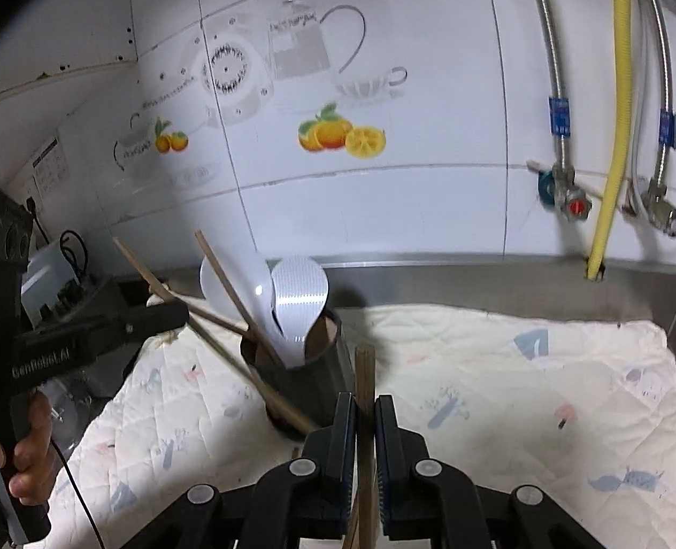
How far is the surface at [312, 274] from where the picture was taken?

Around 344 mm.

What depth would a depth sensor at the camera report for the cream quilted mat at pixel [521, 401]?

Looks like 299 mm.

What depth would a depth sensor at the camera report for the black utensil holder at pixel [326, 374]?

It's roughly 289 mm from the lens.

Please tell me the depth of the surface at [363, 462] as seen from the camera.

Roughly 105 mm.

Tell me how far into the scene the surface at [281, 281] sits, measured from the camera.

Estimated at 351 mm.

